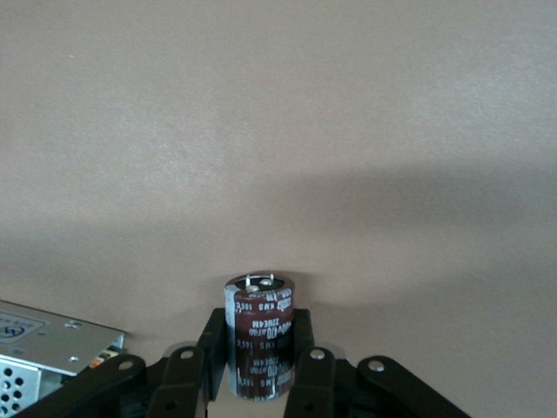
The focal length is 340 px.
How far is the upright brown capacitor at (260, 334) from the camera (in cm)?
13.8
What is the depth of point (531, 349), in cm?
16.4
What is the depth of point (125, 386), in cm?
10.3
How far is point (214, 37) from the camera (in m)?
0.157
